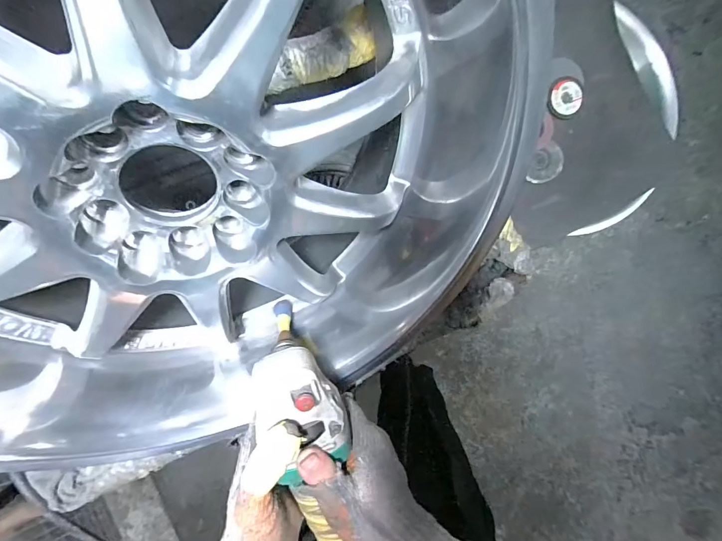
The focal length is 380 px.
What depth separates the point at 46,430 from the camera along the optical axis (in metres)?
0.31

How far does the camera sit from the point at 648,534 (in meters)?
1.17

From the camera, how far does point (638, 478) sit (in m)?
1.17

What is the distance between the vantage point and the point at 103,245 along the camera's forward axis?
26.3 cm

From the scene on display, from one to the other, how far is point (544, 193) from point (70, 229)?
75.0 centimetres

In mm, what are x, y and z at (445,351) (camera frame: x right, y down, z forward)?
(246, 237, 1111)

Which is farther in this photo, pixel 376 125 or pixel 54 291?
pixel 54 291

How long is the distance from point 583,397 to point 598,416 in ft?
0.24

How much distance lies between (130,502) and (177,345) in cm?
96.0

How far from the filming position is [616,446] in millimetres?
1166

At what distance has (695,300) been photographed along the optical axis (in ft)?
3.64

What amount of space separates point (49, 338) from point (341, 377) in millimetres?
265

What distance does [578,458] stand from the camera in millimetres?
1162

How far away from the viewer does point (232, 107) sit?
0.713ft

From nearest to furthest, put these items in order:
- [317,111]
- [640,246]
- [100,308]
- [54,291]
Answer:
[317,111] → [100,308] → [54,291] → [640,246]

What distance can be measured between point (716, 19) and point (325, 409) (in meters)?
1.64

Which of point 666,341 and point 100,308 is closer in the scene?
point 100,308

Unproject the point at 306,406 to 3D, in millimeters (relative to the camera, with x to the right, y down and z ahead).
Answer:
(-41, 103, 287)

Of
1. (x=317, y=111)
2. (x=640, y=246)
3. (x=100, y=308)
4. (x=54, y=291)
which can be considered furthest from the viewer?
(x=640, y=246)

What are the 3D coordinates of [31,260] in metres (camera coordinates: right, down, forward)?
(-0.204, -0.006, 0.235)

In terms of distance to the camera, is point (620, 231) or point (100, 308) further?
point (620, 231)

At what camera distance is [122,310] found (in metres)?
0.28

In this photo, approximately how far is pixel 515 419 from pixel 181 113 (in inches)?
47.95
